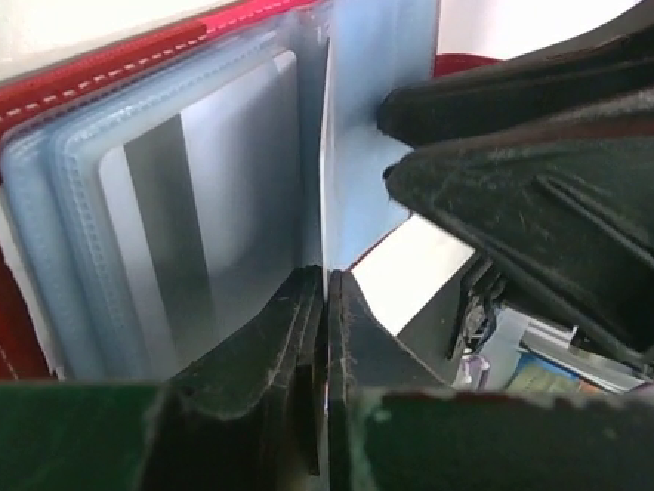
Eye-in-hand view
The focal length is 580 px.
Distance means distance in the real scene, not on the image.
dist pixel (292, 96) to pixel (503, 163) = 2 inches
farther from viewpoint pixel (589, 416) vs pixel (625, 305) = Pixel (625, 305)
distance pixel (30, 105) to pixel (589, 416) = 4 inches
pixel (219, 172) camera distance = 5 inches
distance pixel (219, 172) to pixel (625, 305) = 5 inches
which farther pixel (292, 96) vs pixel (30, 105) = Pixel (292, 96)
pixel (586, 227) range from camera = 6 inches
